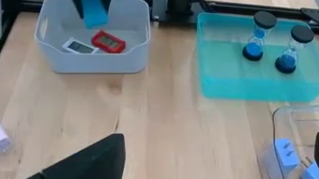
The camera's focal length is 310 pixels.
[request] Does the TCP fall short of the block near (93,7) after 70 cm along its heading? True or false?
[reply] False.
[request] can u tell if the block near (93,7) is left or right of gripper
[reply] Left.
